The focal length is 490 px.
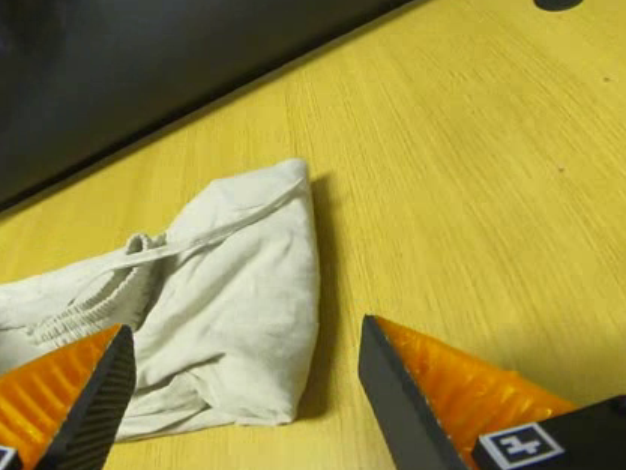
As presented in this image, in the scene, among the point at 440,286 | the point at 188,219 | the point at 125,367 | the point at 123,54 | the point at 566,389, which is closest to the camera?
the point at 125,367

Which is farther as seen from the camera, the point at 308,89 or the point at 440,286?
the point at 308,89

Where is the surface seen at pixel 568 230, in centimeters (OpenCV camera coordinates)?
(15.8, 0.5, 27.3)

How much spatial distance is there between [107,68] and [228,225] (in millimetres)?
321

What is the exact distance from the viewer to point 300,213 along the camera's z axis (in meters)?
0.346

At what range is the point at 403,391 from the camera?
11.9 centimetres

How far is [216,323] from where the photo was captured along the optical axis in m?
0.296

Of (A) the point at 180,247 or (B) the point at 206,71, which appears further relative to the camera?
(B) the point at 206,71

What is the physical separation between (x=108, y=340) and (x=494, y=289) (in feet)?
0.717

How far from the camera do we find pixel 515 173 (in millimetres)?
318

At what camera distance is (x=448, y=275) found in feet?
0.982

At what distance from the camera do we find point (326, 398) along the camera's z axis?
28.5 cm

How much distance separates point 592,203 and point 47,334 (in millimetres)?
396

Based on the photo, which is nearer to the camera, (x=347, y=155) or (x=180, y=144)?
(x=347, y=155)

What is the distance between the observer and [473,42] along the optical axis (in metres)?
0.423

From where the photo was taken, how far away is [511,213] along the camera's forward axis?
30.2 cm

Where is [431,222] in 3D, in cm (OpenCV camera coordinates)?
(8.2, -0.7, 33.0)

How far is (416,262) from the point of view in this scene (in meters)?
0.318

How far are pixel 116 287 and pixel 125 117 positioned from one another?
1.100 ft

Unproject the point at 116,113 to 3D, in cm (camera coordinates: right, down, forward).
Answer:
(-24.7, -16.8, 55.4)

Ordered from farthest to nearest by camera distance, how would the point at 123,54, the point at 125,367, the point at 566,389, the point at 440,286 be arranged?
1. the point at 123,54
2. the point at 440,286
3. the point at 566,389
4. the point at 125,367

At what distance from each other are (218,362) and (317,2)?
0.451 meters

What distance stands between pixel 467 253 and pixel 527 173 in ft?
0.252
